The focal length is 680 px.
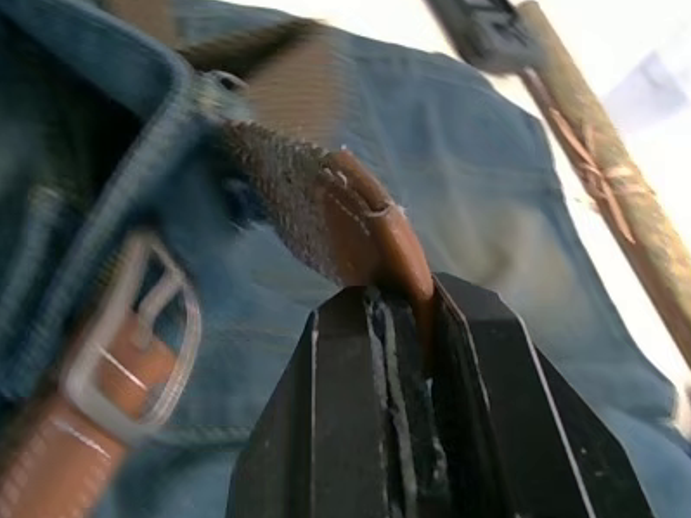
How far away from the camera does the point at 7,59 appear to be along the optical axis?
207 millimetres

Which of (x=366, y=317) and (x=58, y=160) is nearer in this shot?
(x=366, y=317)

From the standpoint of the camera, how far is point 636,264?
580mm

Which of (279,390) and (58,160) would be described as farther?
(58,160)

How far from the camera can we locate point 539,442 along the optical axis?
6.3 cm

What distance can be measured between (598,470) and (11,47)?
0.683 ft

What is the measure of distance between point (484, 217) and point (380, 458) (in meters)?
0.38

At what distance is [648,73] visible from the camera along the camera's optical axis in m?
0.64

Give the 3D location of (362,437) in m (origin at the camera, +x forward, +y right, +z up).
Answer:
(0.063, 0.001, -0.016)

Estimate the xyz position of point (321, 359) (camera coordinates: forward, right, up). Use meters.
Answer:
(0.071, -0.003, -0.010)

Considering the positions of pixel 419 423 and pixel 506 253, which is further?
pixel 506 253

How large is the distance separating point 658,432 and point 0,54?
1.312ft

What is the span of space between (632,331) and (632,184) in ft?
0.50

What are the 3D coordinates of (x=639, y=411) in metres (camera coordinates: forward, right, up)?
(0.419, 0.180, -0.094)

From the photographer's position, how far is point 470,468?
6.6cm

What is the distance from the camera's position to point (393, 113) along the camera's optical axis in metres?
0.41

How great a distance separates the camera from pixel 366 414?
2.55 inches

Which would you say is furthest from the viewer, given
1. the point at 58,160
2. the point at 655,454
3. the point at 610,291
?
the point at 610,291

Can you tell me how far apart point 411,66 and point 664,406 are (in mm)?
276

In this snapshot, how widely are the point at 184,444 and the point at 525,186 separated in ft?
1.13

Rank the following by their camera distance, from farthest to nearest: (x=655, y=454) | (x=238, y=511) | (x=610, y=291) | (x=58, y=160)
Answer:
(x=610, y=291), (x=655, y=454), (x=58, y=160), (x=238, y=511)

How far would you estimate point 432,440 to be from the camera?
2.63 inches

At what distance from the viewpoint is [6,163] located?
196 millimetres
